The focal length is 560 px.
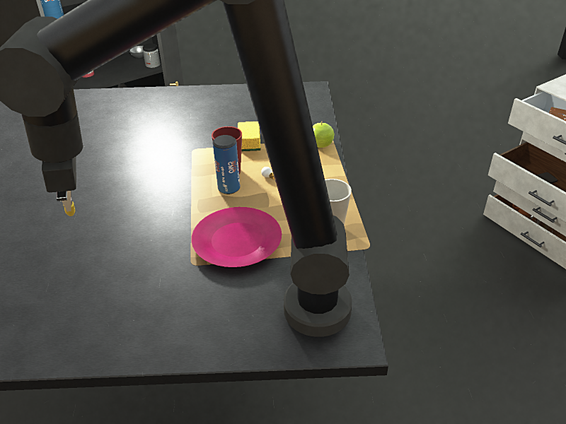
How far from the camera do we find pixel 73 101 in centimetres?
77.0

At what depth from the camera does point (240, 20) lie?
664mm

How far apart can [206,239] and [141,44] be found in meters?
1.898

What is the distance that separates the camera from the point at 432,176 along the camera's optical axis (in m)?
2.879

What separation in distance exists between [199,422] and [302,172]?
4.322 feet

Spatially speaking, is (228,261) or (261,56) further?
(228,261)

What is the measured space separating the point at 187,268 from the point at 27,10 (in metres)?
1.303

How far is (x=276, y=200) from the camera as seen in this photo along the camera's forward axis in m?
1.296

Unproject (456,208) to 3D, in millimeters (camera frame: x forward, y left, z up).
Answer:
(2672, -826, 15)

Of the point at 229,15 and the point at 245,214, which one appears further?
the point at 245,214

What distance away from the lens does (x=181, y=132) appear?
1.536m

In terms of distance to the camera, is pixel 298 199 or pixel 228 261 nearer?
pixel 298 199

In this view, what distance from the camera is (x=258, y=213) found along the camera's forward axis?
1237 millimetres

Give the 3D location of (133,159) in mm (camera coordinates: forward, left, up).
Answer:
(1439, 383, 135)

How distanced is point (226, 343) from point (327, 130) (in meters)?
0.657

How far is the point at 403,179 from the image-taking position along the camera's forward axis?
2.860m

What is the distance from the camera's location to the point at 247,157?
1436 millimetres
